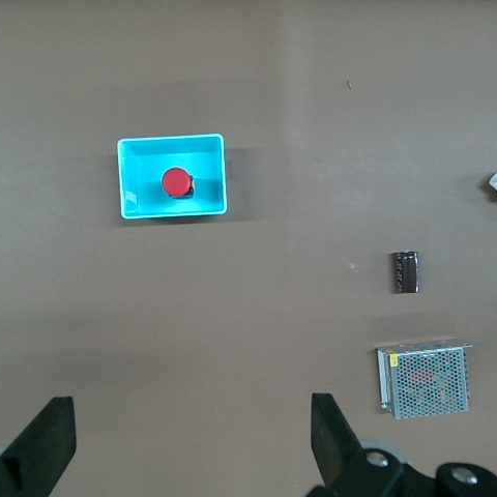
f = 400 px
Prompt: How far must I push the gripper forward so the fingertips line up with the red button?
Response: Something like 38.2 centimeters.

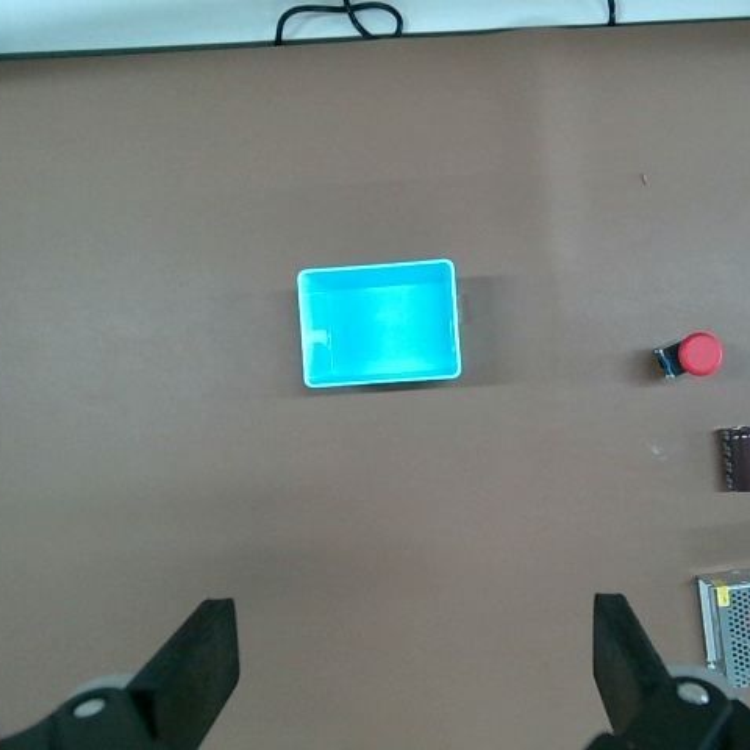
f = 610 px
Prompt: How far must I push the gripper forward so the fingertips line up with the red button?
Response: Something like 37.7 centimeters.

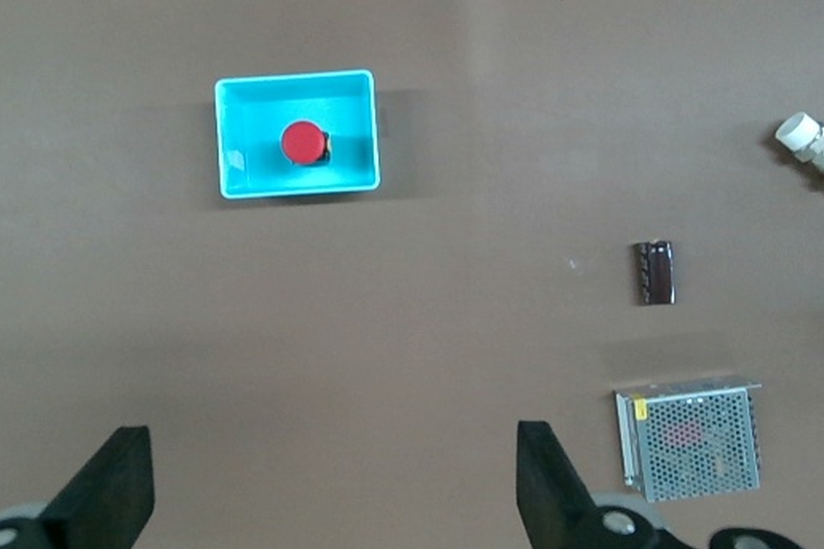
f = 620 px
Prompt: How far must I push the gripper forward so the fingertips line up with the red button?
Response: Something like 39.2 centimeters.

